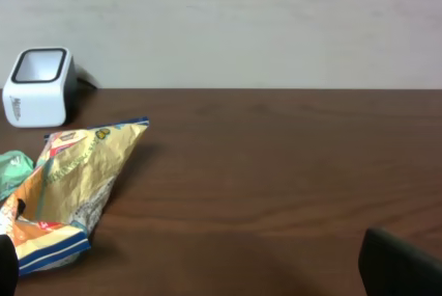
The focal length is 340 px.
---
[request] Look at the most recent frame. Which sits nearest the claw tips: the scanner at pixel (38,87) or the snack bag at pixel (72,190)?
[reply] the snack bag
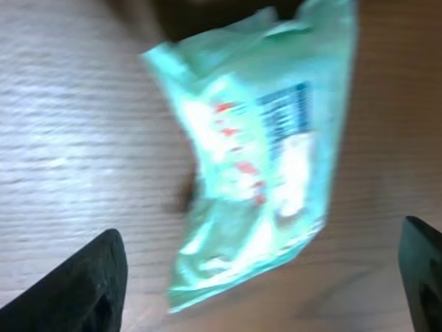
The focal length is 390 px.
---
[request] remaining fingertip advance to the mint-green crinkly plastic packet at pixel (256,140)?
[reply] about 41 mm
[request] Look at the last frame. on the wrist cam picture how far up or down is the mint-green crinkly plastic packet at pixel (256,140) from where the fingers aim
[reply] up 10 mm
